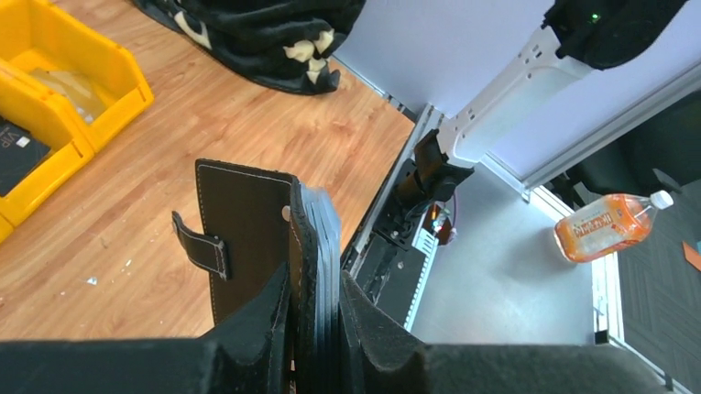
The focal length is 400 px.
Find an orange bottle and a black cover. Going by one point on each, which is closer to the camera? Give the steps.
Orange bottle: pixel (610, 224), depth ≈ 74.9 cm
Black cover: pixel (240, 29), depth ≈ 61.9 cm
Depths: 61.9 < 74.9
Answer: black cover
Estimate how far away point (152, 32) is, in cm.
63.0
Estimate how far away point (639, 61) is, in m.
0.668
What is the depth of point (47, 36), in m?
0.500
